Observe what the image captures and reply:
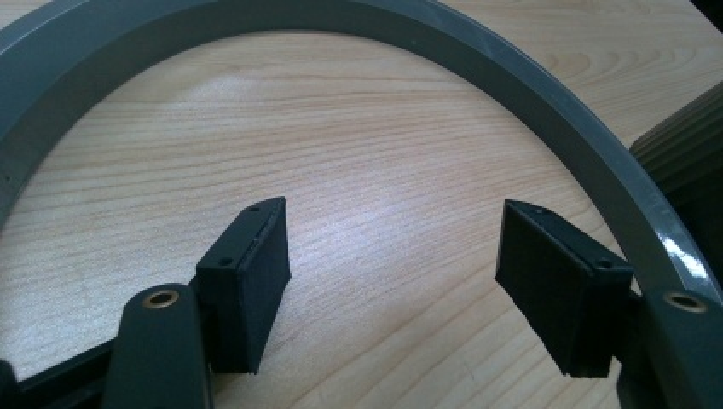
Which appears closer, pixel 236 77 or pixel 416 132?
pixel 236 77

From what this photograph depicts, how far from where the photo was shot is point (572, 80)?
237 millimetres

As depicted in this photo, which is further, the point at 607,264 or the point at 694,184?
the point at 694,184

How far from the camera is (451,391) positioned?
0.358 feet

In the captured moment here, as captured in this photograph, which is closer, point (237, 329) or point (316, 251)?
point (237, 329)

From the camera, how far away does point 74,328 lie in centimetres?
8.2

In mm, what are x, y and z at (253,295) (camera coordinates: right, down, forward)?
(-20, 17, 68)

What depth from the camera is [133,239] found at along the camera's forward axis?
95 mm

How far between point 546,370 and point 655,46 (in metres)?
0.35

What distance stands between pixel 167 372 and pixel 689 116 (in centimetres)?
25.4

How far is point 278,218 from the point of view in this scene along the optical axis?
85 mm

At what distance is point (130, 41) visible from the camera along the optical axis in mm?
112

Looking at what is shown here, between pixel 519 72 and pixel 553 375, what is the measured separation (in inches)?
5.44

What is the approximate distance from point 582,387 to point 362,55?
0.16 metres

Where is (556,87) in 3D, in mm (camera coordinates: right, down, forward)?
(99, -60, 187)

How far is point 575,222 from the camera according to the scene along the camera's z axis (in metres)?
0.17

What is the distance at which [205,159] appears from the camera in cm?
11.3

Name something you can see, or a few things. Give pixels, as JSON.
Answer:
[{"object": "ring", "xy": [529, 77]}]
